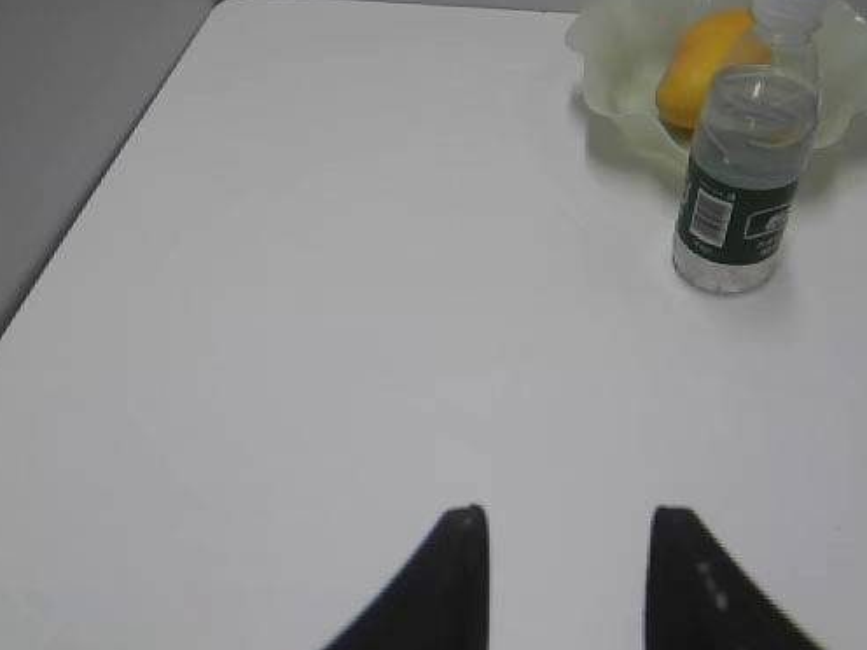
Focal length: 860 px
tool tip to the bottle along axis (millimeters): 320
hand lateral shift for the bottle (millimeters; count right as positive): 94
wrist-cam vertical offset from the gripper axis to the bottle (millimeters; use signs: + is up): 19
